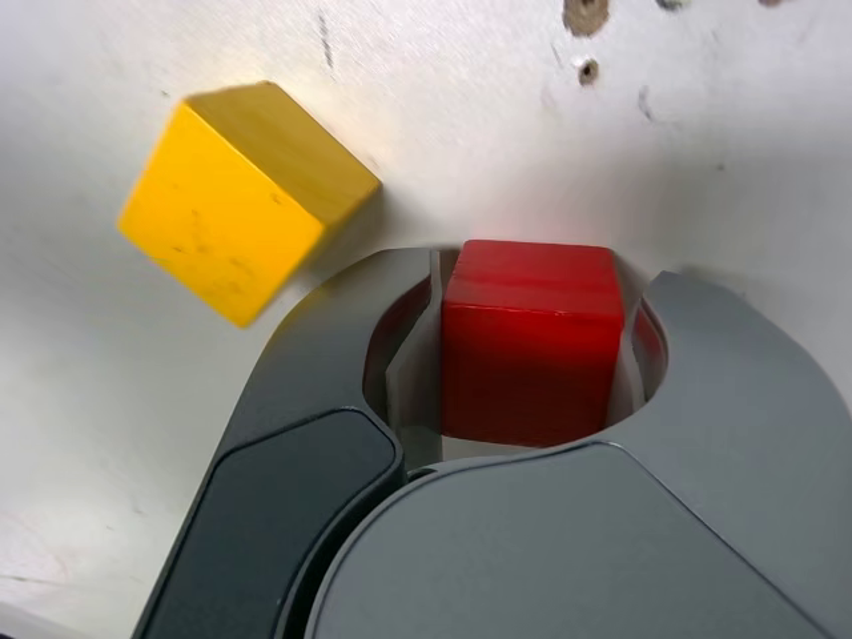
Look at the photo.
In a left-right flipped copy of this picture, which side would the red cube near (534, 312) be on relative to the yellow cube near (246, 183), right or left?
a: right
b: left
b: left
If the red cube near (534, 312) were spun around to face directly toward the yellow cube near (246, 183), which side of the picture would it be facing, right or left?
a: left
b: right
a: left
